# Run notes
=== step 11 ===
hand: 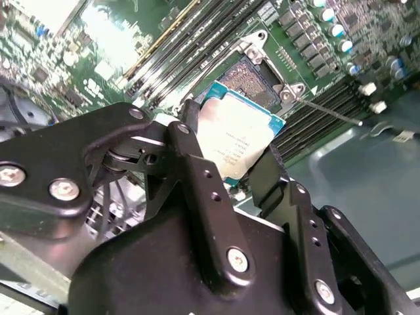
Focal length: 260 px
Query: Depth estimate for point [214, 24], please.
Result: 19.9 centimetres
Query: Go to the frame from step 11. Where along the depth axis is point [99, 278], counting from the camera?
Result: 5.2 centimetres
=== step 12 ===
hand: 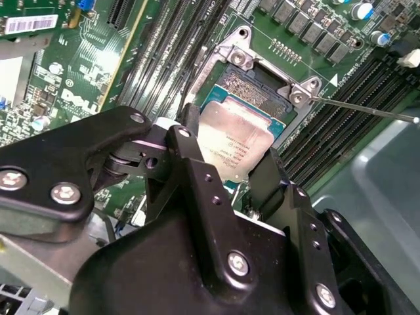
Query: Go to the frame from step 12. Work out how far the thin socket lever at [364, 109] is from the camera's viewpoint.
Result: 12.3 centimetres
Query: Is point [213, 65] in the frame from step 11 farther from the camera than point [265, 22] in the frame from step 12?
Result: yes
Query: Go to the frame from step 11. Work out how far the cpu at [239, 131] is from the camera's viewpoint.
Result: 14.0 centimetres
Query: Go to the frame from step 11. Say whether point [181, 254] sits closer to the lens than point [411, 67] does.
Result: yes
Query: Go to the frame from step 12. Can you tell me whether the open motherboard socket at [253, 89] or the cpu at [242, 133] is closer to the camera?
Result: the cpu
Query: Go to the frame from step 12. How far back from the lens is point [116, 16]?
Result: 14.6 centimetres
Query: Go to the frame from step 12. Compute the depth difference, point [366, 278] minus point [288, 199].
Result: -2.5 centimetres
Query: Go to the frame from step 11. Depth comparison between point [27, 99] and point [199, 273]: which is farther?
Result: point [27, 99]
